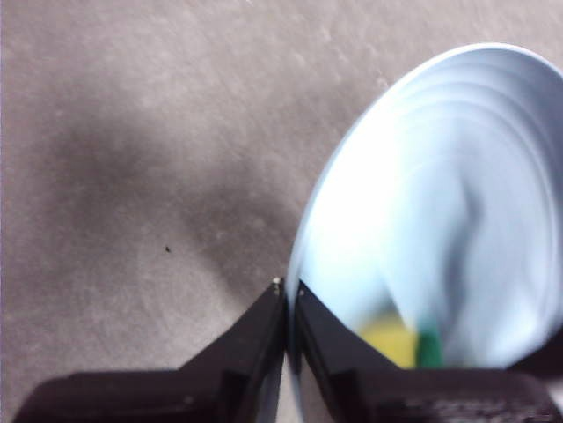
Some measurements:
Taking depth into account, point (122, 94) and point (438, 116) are 0.217m apart.
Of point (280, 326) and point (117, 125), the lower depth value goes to point (280, 326).
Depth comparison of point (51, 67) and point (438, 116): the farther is point (51, 67).
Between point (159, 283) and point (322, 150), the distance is 0.157m.
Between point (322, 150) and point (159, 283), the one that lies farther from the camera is point (322, 150).
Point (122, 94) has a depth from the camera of 0.281m.
